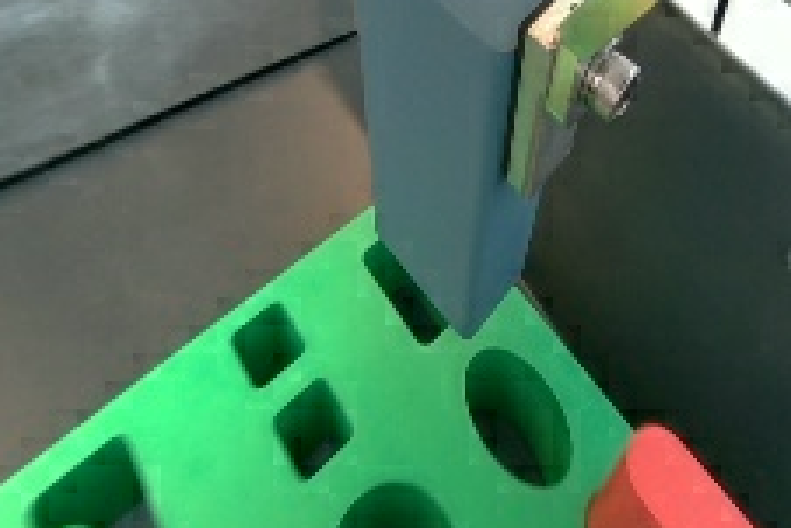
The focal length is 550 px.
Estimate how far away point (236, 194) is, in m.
0.364
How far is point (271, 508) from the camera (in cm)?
21.8
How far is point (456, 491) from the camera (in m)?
0.227
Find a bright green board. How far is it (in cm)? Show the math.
Location: (218, 442)
Opposite edges: (82, 423), (624, 423)
Size in the image = 624 - 82 = 542 px
Real size ≈ 23.7 cm
Distance from the camera = focal length × real size / size in the image = 550 × 23.7 / 542 = 24.0 cm
